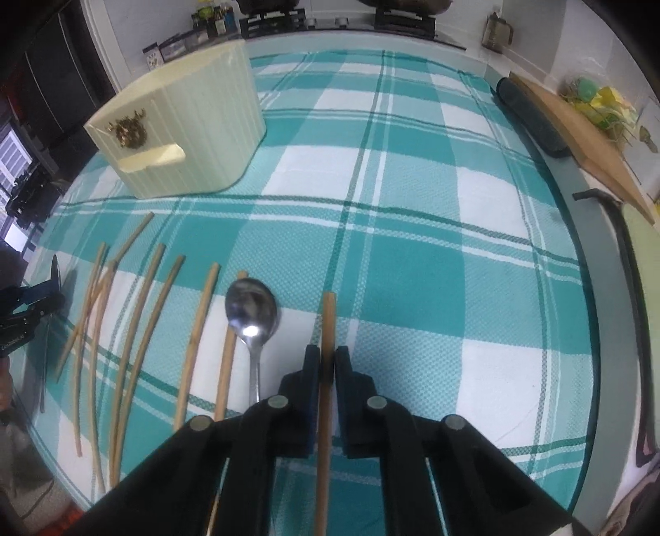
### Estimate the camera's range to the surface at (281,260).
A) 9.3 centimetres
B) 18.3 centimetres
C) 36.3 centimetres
B

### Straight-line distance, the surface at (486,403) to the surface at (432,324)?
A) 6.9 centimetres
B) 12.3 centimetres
A

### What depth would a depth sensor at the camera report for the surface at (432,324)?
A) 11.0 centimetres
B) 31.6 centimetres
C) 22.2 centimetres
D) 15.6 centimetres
D

